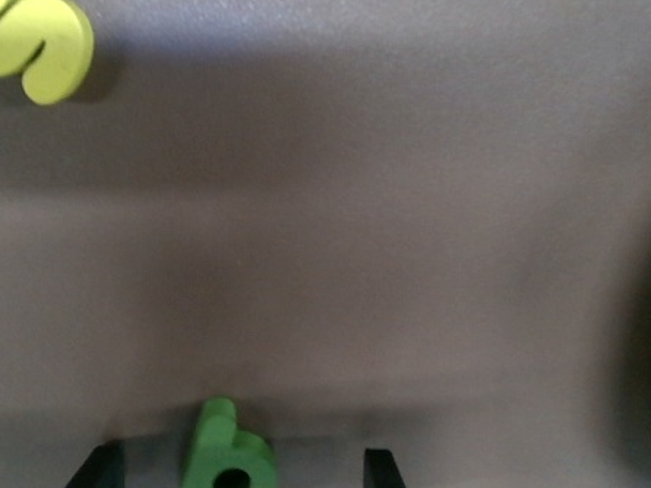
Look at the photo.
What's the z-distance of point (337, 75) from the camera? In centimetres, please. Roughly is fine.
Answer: The camera is 12 cm from point (337, 75).
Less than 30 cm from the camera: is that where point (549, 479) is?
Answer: Yes.
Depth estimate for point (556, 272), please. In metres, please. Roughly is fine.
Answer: The depth is 0.15 m.
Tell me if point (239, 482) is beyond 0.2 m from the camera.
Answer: No.
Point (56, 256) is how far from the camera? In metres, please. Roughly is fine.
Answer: About 0.13 m from the camera.
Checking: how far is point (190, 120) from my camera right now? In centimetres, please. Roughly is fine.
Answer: Around 12 cm.
